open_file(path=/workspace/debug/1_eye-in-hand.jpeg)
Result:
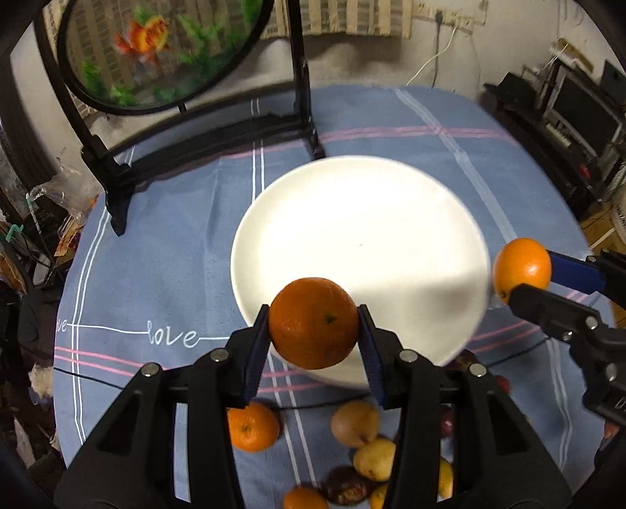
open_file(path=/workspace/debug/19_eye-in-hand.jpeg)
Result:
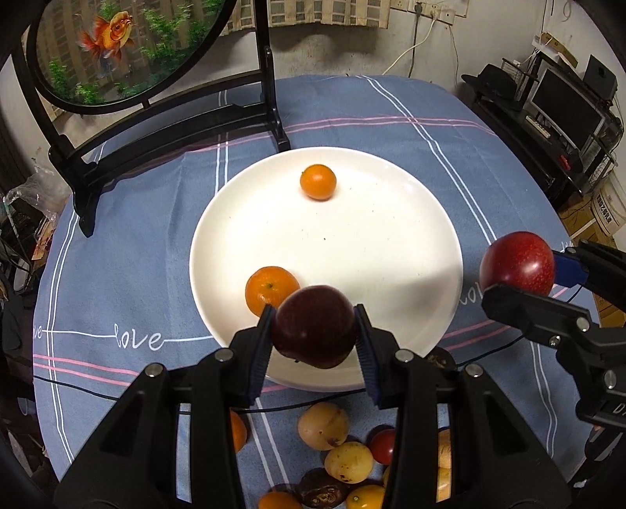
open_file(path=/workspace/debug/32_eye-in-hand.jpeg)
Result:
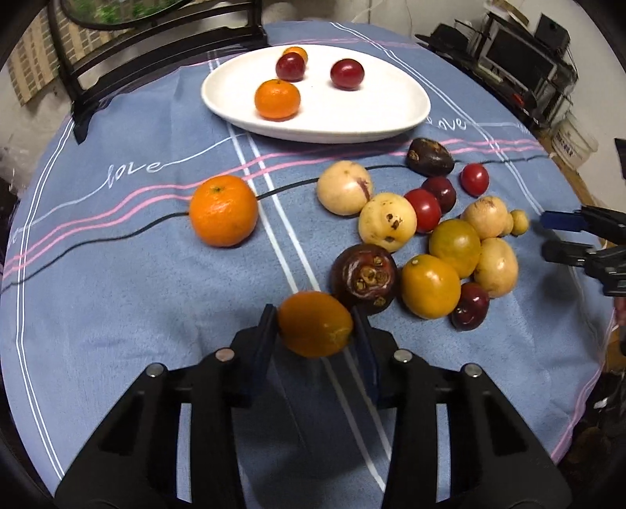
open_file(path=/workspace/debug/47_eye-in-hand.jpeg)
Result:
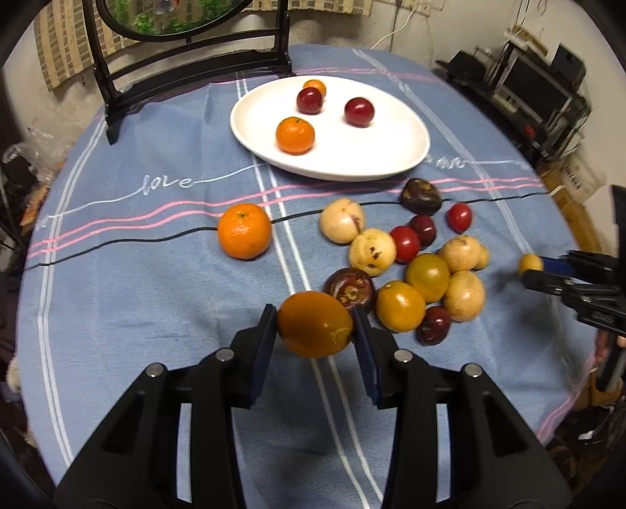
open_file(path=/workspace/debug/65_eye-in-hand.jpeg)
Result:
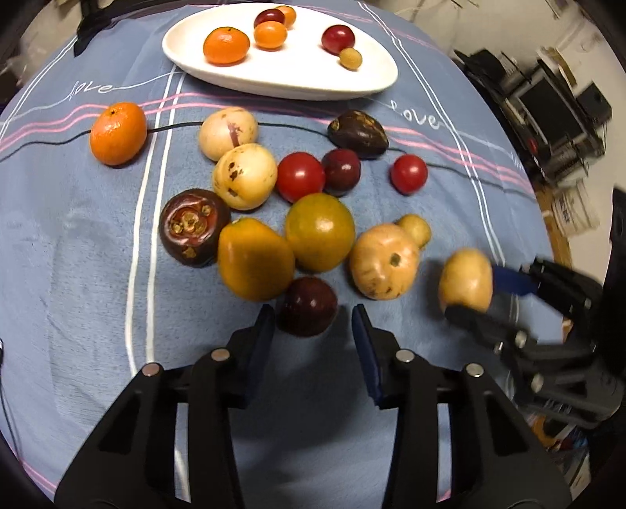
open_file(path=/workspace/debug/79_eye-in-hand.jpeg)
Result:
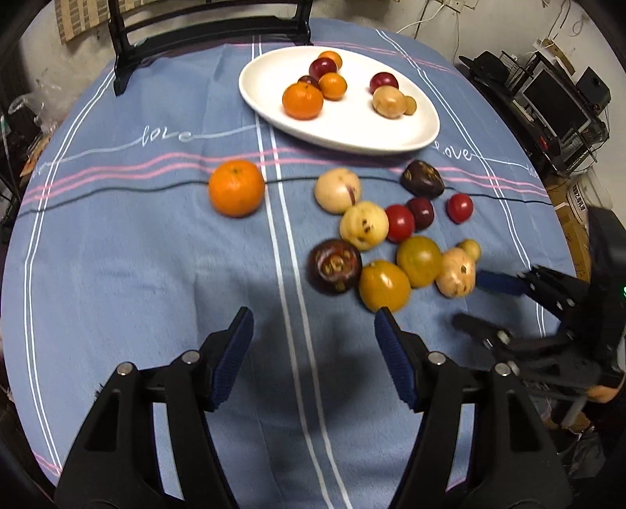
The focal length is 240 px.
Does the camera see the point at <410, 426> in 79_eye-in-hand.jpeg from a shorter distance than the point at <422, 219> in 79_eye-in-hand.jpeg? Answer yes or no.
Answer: Yes
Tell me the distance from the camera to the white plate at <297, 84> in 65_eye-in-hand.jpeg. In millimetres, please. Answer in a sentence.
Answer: It's about 138 millimetres away.
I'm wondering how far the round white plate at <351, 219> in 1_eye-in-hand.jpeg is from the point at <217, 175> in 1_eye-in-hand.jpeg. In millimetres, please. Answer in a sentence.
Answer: My estimate is 210 millimetres.
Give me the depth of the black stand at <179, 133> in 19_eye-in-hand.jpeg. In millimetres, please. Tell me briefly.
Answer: Roughly 282 millimetres.
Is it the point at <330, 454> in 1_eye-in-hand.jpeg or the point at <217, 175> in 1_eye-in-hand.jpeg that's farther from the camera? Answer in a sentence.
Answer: The point at <217, 175> in 1_eye-in-hand.jpeg lies farther out.
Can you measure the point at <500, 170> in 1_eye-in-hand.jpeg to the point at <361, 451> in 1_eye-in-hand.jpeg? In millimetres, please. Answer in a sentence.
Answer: I'd say 421 millimetres.
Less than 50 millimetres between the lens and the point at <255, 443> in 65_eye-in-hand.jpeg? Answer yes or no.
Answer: No
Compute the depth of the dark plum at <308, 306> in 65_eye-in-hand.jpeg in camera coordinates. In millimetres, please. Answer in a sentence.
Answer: The camera is 111 millimetres from the dark plum at <308, 306> in 65_eye-in-hand.jpeg.
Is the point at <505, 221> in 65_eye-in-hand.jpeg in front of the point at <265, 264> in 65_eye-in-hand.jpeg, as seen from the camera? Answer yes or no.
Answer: No
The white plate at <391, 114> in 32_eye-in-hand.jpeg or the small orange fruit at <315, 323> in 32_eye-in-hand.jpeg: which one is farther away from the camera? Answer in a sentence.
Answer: That would be the white plate.
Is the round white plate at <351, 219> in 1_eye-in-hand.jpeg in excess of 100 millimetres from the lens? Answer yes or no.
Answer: Yes
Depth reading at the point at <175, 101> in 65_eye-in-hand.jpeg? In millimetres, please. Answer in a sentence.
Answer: It's roughly 145 millimetres from the lens.
